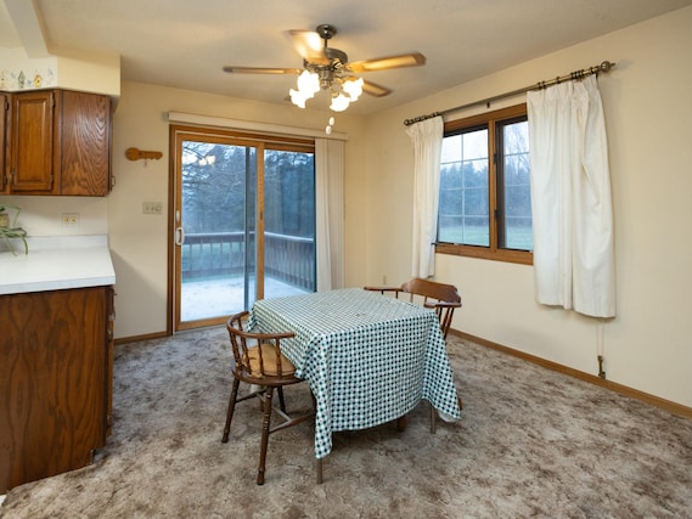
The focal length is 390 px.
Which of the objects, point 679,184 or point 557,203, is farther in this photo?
point 557,203

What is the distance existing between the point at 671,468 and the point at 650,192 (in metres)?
1.65

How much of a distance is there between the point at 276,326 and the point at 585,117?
2.55m

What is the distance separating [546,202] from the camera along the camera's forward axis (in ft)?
9.99

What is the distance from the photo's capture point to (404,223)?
4.58 metres

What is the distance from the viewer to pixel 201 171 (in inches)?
158

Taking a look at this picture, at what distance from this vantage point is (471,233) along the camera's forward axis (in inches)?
151

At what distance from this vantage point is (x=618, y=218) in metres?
2.72

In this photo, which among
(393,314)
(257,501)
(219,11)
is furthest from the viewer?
(219,11)

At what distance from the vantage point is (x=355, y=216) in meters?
5.10

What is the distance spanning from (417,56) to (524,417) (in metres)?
2.22

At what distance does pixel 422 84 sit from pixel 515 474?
131 inches

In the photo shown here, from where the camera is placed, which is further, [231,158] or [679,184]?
[231,158]

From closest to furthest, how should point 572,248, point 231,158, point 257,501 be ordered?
point 257,501 → point 572,248 → point 231,158

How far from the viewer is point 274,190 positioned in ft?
14.7

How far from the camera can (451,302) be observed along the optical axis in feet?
7.99

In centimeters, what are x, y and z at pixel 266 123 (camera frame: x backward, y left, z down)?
(-429, 88, -151)

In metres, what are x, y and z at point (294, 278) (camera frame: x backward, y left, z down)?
(-4.73, 0.63, 0.24)

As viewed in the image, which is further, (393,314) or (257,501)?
(393,314)

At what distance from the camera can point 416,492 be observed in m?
1.72

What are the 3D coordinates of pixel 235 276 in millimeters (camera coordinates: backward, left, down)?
(-4319, 1239, 189)

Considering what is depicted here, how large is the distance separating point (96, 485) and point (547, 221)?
3272 millimetres

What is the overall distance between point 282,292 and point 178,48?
2.68 meters
